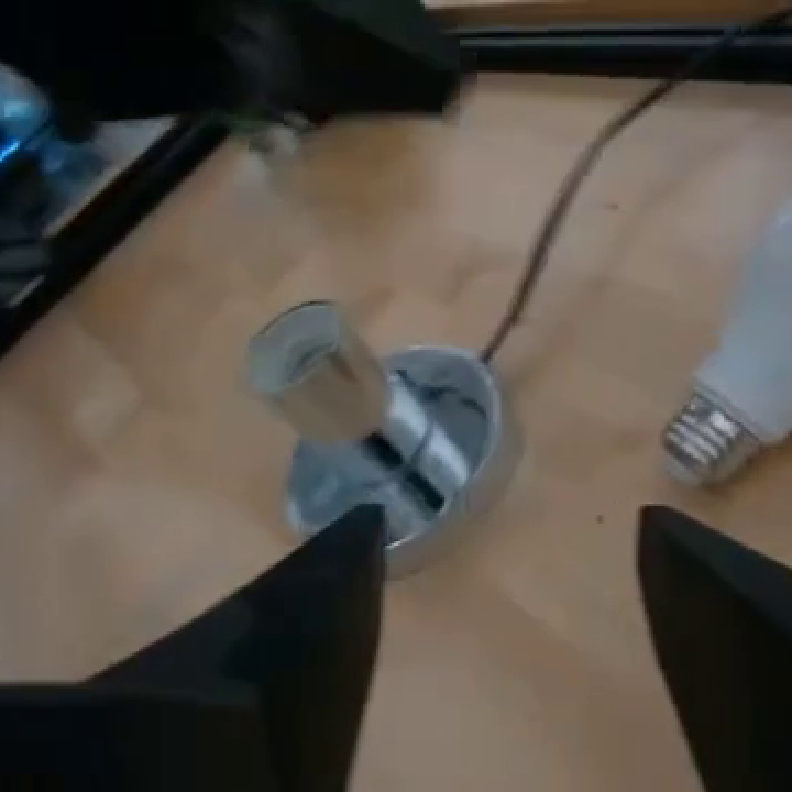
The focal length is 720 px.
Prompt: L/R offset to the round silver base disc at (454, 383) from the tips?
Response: left: 0.008 m

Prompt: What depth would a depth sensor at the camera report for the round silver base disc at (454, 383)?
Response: 0.296 m

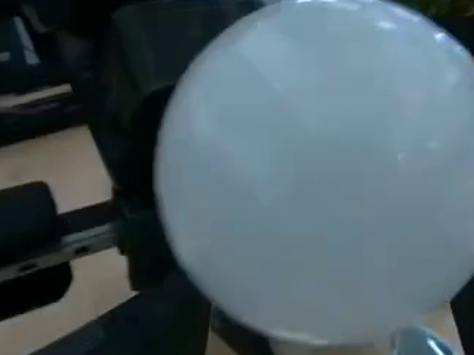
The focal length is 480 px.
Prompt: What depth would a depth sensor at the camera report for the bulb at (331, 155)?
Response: 0.069 m

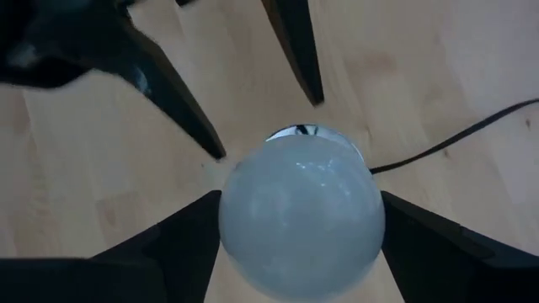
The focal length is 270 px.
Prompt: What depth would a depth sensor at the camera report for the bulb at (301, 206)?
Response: 0.086 m

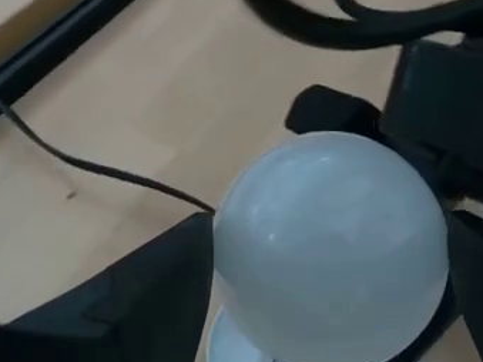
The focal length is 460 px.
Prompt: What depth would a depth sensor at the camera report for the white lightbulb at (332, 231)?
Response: 0.102 m

